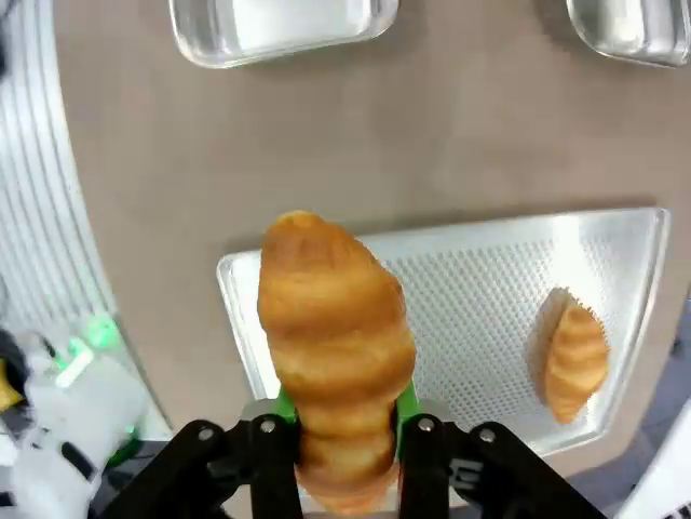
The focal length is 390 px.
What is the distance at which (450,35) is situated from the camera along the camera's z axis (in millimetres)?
231

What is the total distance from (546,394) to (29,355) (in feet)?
2.396

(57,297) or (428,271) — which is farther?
(57,297)

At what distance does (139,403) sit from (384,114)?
529mm

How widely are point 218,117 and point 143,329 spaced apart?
0.200 m

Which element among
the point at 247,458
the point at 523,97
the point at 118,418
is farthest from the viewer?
the point at 118,418

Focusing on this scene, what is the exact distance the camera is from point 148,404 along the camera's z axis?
0.525m

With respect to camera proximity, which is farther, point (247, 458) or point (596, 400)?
point (596, 400)

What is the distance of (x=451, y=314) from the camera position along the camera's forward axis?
32.0 centimetres

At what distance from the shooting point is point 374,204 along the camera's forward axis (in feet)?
0.922

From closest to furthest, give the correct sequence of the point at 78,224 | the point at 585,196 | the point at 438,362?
the point at 585,196, the point at 438,362, the point at 78,224

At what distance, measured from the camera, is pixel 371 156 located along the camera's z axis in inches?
10.48

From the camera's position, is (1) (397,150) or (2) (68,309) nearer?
(1) (397,150)

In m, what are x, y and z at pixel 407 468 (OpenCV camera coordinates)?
(0.015, 0.048, 0.084)

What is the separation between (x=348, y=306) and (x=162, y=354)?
0.294 meters

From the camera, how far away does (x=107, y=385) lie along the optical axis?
17.99 inches

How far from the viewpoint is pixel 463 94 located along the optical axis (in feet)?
0.816

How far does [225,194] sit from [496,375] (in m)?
0.295

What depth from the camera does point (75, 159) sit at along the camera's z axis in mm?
254

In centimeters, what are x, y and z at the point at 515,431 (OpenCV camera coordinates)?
(19.4, 18.9, 39.0)

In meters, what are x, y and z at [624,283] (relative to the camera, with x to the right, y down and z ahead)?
(0.275, 0.017, 0.316)

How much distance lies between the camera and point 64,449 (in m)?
0.341

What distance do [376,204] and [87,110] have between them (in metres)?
0.239
